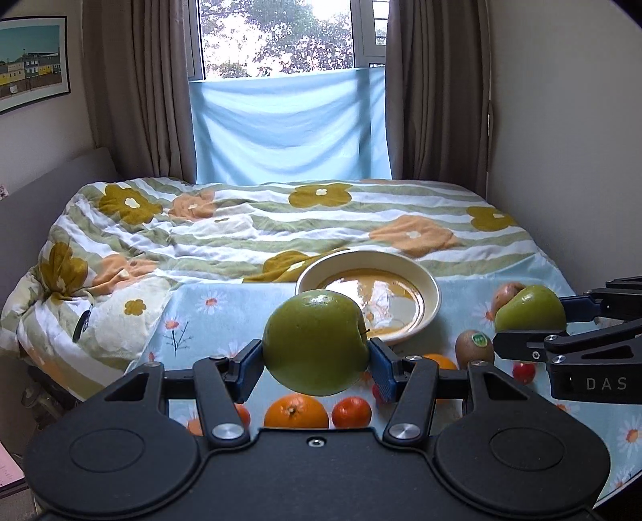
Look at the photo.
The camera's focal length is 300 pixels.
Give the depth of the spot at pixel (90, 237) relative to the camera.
92 centimetres
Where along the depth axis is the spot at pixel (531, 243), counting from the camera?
78 centimetres
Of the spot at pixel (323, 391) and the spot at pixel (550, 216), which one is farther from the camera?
The spot at pixel (550, 216)
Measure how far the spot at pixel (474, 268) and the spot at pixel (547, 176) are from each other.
60 centimetres
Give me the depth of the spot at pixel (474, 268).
76 centimetres
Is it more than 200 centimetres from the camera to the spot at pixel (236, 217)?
No
